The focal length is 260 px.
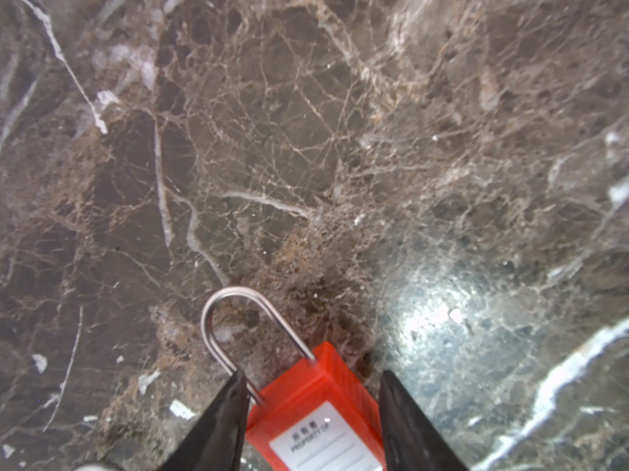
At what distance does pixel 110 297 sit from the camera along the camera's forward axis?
0.111 metres

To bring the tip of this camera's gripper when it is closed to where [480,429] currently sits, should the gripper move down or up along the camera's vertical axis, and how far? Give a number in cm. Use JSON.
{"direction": "down", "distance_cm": 2.2}

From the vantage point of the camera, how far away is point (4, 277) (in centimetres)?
11.4

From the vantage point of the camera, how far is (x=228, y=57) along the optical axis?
0.094 meters

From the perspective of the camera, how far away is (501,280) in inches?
3.86

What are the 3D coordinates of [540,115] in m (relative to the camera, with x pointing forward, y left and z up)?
(0.089, -0.076, 0.038)

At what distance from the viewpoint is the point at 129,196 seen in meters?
0.104

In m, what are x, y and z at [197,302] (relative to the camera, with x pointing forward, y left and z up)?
(0.108, 0.048, -0.026)

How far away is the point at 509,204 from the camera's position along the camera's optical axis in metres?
0.094

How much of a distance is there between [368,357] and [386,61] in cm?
10.3

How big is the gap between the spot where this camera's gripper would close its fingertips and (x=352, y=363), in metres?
0.021

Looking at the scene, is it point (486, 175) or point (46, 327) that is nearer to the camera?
point (486, 175)

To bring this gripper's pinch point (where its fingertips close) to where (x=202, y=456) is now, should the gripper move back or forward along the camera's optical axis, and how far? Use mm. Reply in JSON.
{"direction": "back", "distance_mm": 35}

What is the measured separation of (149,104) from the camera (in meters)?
0.098

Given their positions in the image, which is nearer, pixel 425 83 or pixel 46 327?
pixel 425 83

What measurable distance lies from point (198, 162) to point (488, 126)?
104mm

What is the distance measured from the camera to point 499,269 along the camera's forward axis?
9.7cm

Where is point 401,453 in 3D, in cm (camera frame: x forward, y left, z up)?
(7.7, -2.5, -5.9)

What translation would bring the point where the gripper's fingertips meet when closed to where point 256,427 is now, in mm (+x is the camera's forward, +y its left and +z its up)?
(-2, 18, -12)

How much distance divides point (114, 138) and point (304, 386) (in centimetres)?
11.2

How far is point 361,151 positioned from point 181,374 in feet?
0.376

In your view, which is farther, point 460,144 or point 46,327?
point 46,327

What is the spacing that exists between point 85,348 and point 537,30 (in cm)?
20.7

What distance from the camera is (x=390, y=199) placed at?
97mm

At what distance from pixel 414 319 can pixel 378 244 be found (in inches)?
1.22
